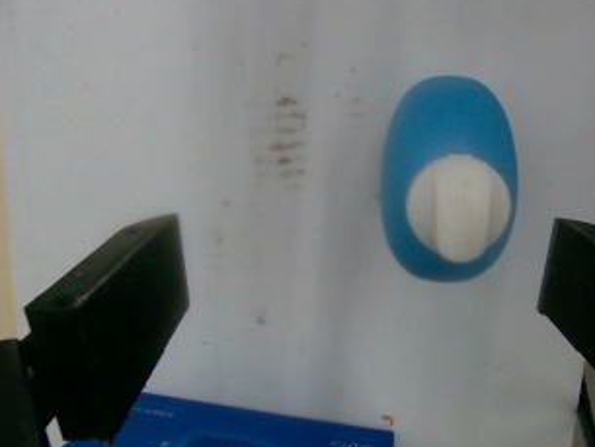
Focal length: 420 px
Depth reading at pixel column 96, row 96?
Estimated at 36.1 cm.
Camera distance of pixel column 309, row 231?
Maybe 34.1 cm.
Less than 68 cm from the camera: is that where pixel column 547, row 159 is?
Yep.
